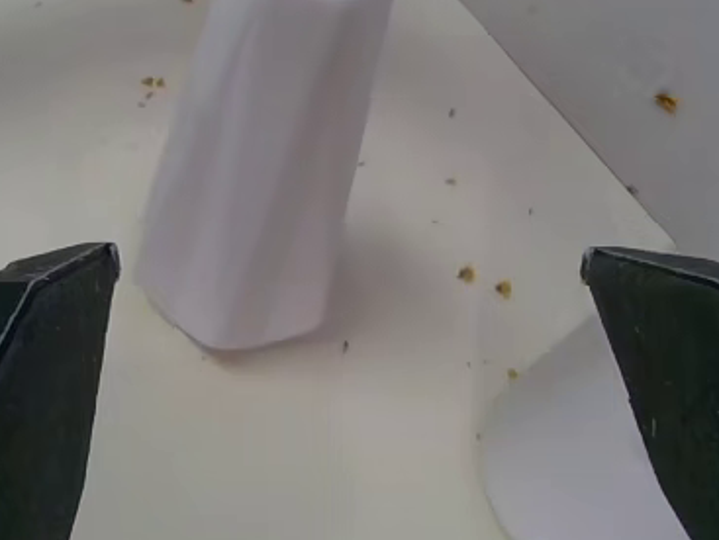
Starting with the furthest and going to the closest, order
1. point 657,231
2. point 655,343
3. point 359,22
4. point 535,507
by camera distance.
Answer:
point 657,231 → point 535,507 → point 359,22 → point 655,343

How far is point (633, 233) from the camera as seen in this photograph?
38.3 cm

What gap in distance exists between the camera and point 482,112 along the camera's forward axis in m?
0.404

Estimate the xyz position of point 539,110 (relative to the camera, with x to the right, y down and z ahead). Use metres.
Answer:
(0.097, -0.086, 0.419)

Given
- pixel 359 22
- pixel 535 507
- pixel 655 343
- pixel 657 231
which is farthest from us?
pixel 657 231

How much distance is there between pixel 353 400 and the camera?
0.933 ft

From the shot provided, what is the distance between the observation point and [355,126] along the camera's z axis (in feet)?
0.724

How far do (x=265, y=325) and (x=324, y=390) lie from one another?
34 millimetres

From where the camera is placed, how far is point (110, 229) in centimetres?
29.1

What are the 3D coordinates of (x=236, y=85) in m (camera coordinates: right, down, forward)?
(-0.033, -0.050, 0.203)

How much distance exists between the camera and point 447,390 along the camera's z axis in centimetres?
29.9

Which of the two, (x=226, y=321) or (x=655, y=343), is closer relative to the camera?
(x=655, y=343)

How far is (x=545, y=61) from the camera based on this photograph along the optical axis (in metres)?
0.450

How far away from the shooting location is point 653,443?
0.093 m

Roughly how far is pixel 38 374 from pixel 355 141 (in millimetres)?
164

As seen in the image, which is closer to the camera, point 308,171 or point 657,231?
point 308,171

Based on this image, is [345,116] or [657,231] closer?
[345,116]

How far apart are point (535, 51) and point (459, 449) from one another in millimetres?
262

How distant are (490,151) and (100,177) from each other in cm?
19.0

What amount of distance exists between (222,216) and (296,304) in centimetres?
4.7

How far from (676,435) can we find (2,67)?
12.68 inches

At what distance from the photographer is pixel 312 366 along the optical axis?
286 millimetres

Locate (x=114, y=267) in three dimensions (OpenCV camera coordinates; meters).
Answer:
(-0.034, 0.000, 0.104)
